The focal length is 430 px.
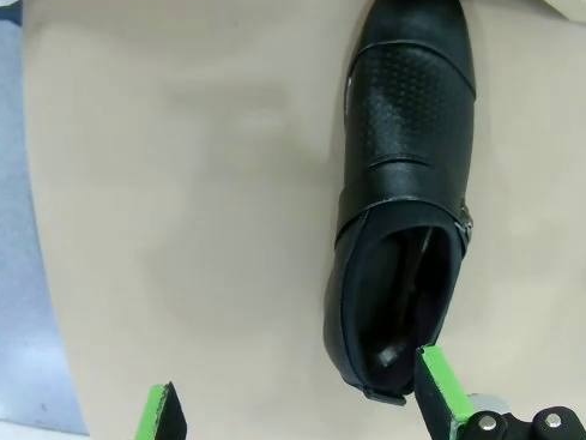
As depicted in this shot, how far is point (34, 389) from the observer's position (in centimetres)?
133.3

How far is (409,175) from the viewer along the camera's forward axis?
0.713 ft

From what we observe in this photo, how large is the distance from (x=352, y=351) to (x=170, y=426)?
0.468 feet

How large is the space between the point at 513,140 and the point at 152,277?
0.290 meters

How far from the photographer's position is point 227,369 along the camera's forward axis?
0.336 metres

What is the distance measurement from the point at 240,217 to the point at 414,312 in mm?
134

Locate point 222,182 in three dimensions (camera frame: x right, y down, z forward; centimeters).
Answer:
(-4.8, -2.6, 29.5)

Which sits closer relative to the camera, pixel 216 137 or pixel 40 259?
pixel 216 137

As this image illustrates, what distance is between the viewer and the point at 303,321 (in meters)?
0.326

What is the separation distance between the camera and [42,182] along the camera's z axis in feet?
0.947

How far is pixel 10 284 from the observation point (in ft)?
3.994

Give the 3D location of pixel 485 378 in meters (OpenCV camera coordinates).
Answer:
(0.178, 0.141, 0.350)

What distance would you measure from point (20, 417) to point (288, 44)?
179.5 centimetres

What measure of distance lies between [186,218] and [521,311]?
28.6 cm

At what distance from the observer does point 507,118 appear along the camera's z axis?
288mm

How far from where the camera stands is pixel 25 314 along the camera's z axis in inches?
49.10

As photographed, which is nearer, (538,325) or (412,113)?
(412,113)

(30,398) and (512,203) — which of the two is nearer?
(512,203)

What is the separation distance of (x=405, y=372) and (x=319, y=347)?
0.321ft

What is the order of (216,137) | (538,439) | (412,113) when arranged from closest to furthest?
(538,439) → (412,113) → (216,137)

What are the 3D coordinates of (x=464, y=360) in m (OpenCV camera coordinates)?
(0.150, 0.119, 0.343)

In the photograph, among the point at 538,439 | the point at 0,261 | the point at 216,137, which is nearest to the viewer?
the point at 538,439

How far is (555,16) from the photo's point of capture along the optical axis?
0.266 meters
